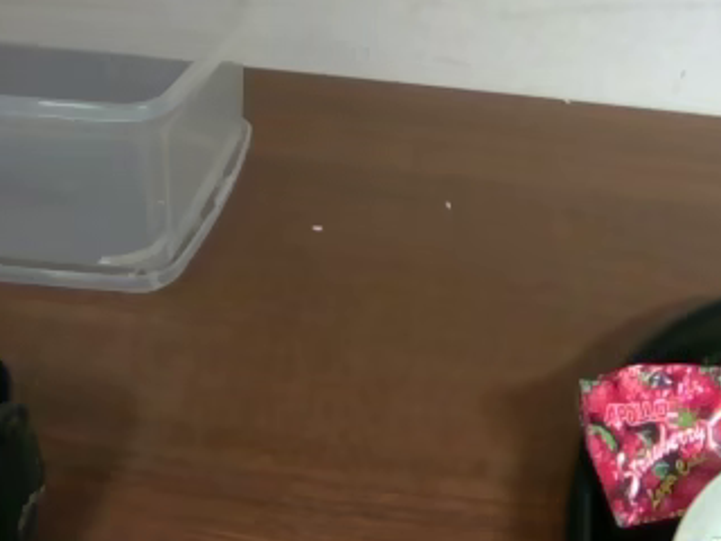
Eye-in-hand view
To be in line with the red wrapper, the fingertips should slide 11.2 cm right.
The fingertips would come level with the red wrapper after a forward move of 15.7 cm.
